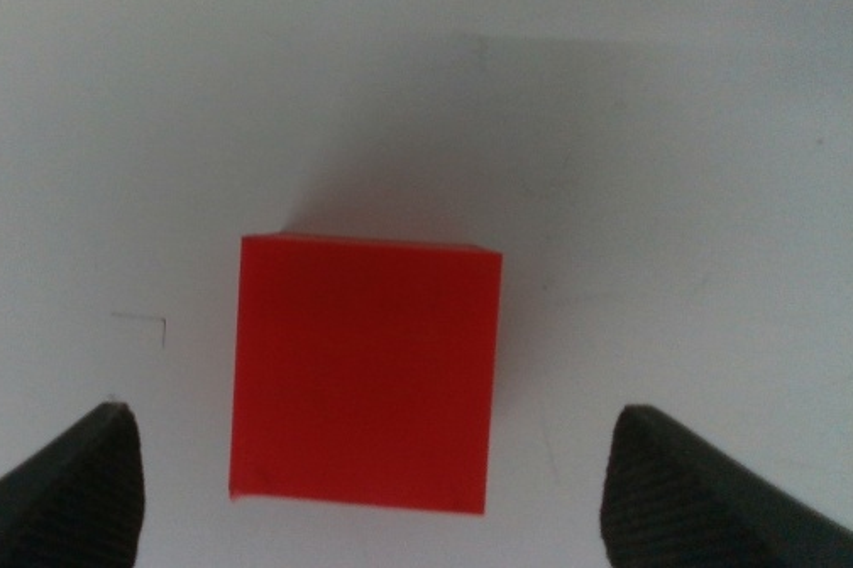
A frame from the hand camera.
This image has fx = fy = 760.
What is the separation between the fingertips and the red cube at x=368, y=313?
33 millimeters
